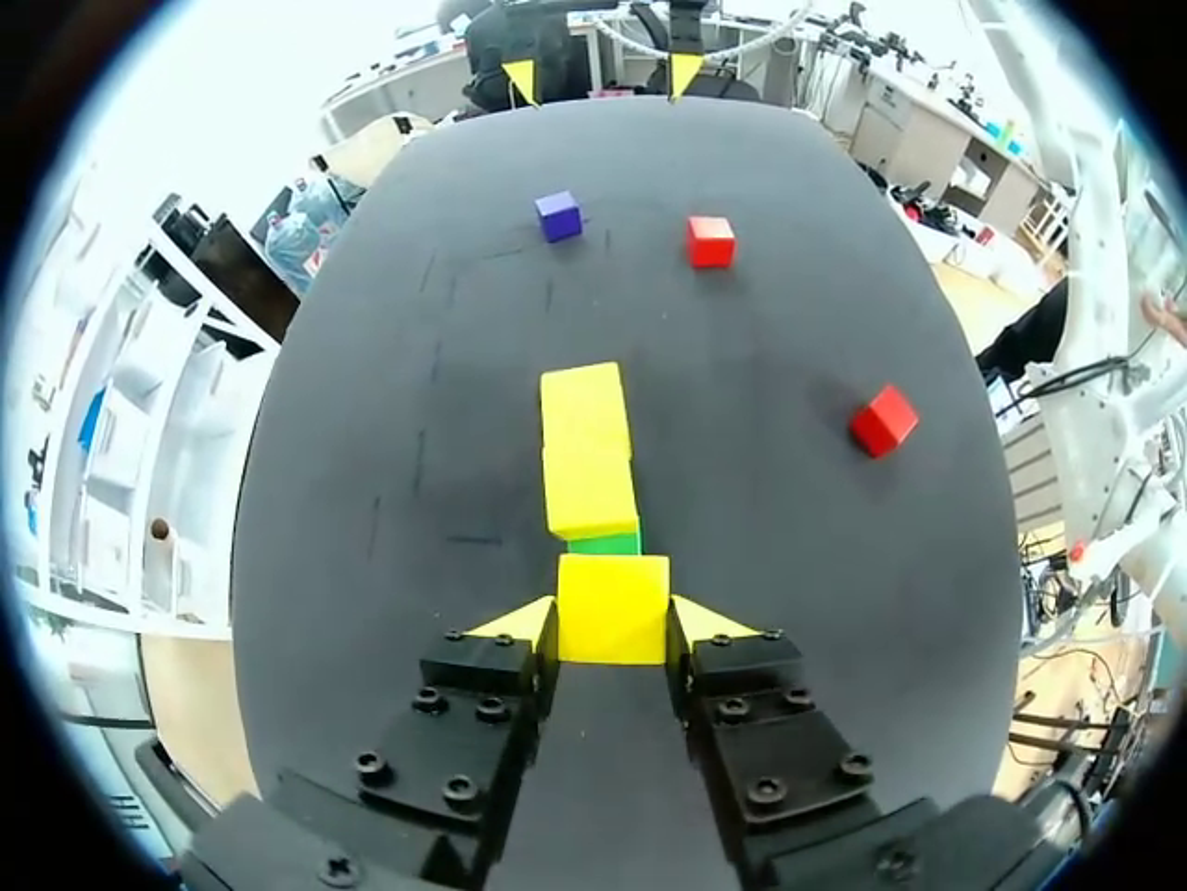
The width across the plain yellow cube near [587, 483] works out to 2.9 cm.
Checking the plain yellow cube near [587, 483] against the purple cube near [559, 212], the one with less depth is the plain yellow cube.
